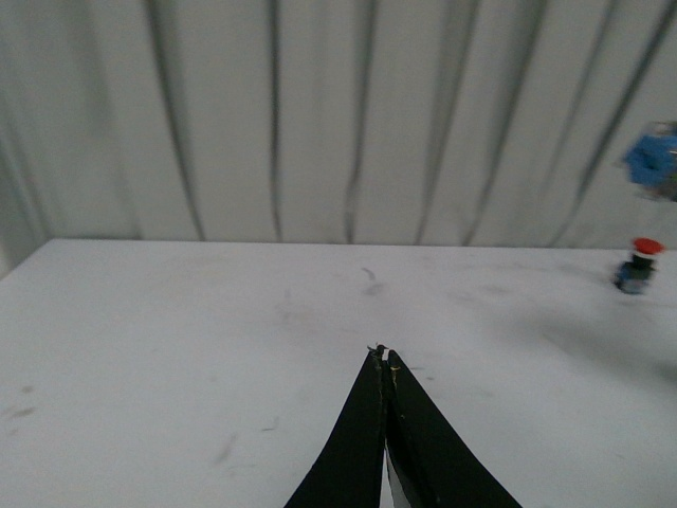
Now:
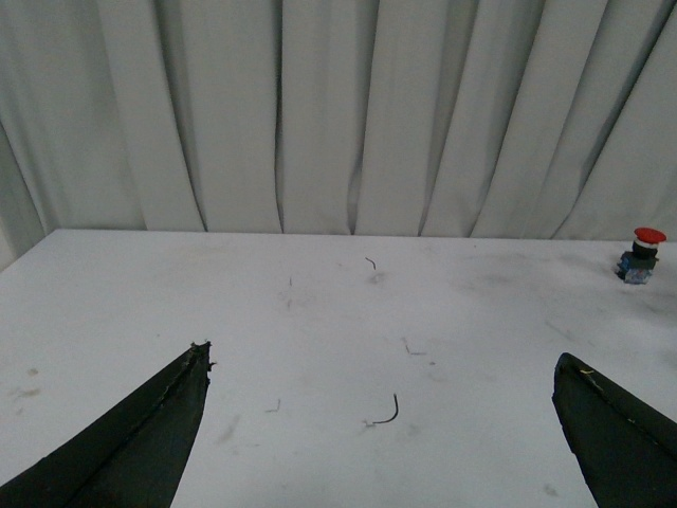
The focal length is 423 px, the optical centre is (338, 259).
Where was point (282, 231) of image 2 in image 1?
[280, 240]
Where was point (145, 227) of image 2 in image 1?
[140, 236]
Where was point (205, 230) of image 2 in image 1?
[201, 239]
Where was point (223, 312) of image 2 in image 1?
[220, 325]
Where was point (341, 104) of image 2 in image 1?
[338, 114]
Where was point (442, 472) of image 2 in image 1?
hidden
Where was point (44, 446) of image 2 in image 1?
[39, 468]
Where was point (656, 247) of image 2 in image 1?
[652, 257]
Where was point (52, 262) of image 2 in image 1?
[47, 273]
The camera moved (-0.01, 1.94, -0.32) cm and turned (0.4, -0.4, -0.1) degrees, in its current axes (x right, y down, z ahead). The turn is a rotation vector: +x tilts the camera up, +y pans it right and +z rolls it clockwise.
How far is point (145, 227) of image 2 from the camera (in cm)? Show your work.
Same point in image 1: (140, 236)
Lens distortion: small
Corrected for the turn = (140, 236) rotated by (-0.4, 0.4, 0.1) degrees = (144, 239)
Shift in y = 239 - 227 = 12 px
Pixels from centre = 239 - 259 = -20 px
Depth = (focal length × move down - pixels from centre × move ahead) / shift = (423 × 1.94 - (-20) × (-0.32)) / 12 = (820.62 - 6.4) / 12 = 814.22 / 12 = 67.9 cm
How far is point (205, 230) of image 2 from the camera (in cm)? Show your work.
Same point in image 1: (201, 239)
Lens distortion: small
Corrected for the turn = (201, 239) rotated by (-0.4, 0.4, 0.1) degrees = (204, 242)
Shift in y = 242 - 230 = 12 px
Pixels from centre = 242 - 259 = -17 px
Depth = (focal length × move down - pixels from centre × move ahead) / shift = (423 × 1.94 - (-17) × (-0.32)) / 12 = (820.62 - 5.44) / 12 = 815.18 / 12 = 67.9 cm
